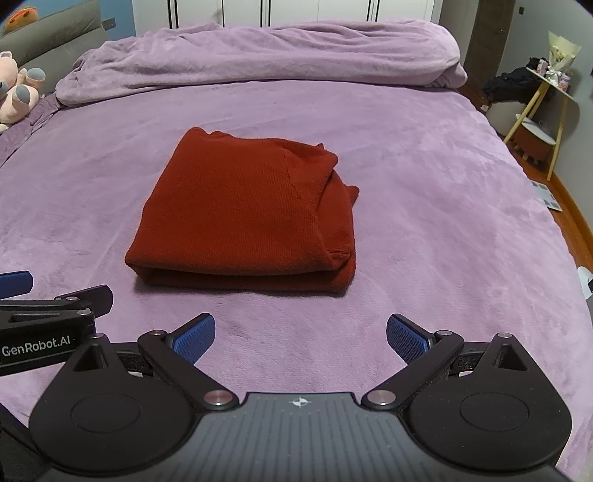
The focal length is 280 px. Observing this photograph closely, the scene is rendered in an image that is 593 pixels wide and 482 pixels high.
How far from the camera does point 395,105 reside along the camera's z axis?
22.58 inches

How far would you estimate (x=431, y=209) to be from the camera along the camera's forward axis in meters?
0.350

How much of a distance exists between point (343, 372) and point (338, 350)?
2.1cm

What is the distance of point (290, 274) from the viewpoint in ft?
0.867

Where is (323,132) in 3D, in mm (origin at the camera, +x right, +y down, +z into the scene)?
(43, -218, 467)

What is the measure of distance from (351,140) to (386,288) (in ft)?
0.965

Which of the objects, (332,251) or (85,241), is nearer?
(332,251)

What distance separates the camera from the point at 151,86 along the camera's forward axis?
0.671 meters

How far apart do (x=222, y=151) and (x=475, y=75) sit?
136.33 inches

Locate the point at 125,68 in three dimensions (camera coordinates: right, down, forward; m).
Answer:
(-0.614, -0.652, 0.670)

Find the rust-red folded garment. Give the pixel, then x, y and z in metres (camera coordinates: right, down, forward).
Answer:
(244,211), at (-0.055, -0.041, 0.272)

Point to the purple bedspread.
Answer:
(426, 178)

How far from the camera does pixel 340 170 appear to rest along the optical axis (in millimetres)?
394

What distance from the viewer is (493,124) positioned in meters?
1.667

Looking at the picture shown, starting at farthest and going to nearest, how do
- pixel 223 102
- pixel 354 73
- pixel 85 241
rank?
pixel 354 73 > pixel 223 102 > pixel 85 241

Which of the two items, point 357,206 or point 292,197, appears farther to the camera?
point 357,206

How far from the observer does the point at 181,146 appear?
1.112 ft

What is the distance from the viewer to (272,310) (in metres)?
0.252

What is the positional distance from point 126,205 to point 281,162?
9.24 inches
